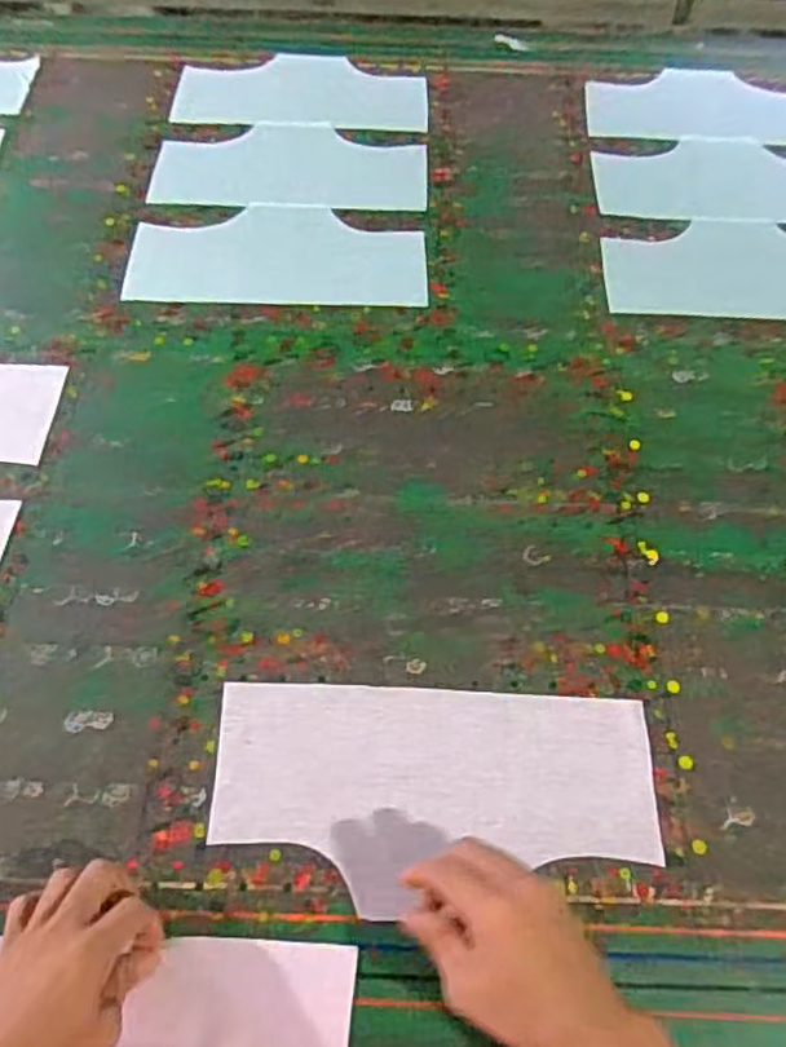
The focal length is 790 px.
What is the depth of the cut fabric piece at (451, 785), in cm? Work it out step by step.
Edges: (210, 804), (661, 827)
True size ≈ 31.5 cm
Apparent size = √((661 − 210)² + (827 − 804)²) = 452 px
Distance from the camera = focal length × true size ÷ apparent size = 790 × 31.5 ÷ 452 = 55.1 cm
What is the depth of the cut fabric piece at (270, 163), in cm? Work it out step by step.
Edges: (155, 163), (427, 171)
True size ≈ 31.5 cm
Apparent size = √((427 − 155)² + (171 − 163)²) = 272 px
Distance from the camera = focal length × true size ÷ apparent size = 790 × 31.5 ÷ 272 = 91.5 cm
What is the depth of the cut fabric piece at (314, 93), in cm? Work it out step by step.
Edges: (176, 88), (427, 98)
True size ≈ 31.4 cm
Apparent size = √((427 − 176)² + (98 − 88)²) = 251 px
Distance from the camera = focal length × true size ÷ apparent size = 790 × 31.4 ÷ 251 = 98.8 cm
